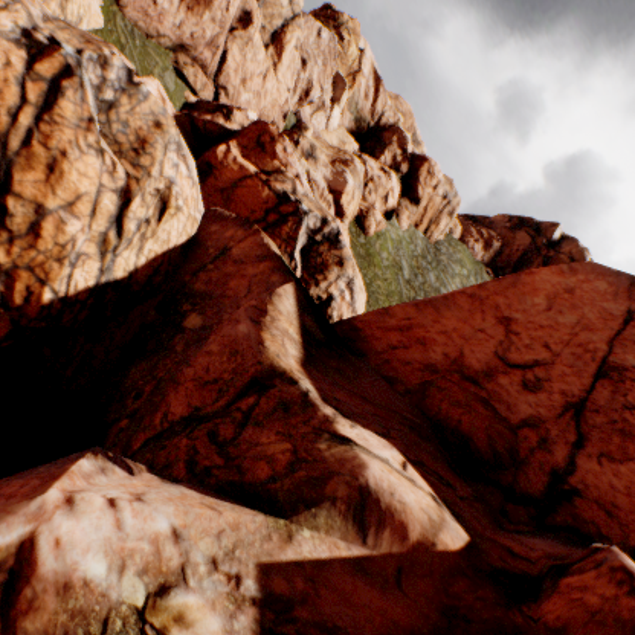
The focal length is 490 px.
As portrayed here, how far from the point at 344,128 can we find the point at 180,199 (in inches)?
1302

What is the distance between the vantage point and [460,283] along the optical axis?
187 ft

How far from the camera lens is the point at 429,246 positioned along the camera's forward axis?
55.2 meters

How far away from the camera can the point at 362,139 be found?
52.6 meters

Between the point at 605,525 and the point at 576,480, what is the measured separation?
163 cm

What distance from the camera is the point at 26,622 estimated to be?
5196mm

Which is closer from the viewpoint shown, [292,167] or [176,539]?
[176,539]

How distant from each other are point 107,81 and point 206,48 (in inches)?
549

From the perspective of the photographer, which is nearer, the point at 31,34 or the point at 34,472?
the point at 34,472

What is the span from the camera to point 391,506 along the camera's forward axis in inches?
379

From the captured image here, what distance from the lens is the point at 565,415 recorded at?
60.4 feet

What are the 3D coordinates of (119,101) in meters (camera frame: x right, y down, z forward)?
(-6.28, -6.72, 15.74)

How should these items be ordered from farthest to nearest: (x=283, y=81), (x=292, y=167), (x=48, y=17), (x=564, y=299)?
(x=283, y=81)
(x=292, y=167)
(x=564, y=299)
(x=48, y=17)

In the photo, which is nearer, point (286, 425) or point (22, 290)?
point (286, 425)

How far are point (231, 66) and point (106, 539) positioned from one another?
28.9 m

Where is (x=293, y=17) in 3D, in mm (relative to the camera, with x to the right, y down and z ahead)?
(-1717, -18563, 33228)

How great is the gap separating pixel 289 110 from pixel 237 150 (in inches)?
557

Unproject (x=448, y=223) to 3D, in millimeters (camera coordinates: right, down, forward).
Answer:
(13960, -9900, 57030)

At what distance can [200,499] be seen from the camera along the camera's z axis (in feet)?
26.7

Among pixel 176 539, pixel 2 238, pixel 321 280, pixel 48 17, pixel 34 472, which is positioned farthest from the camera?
pixel 321 280

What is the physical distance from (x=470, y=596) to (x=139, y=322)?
13.4m

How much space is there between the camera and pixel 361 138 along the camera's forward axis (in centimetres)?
5245

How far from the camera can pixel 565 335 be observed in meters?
20.1
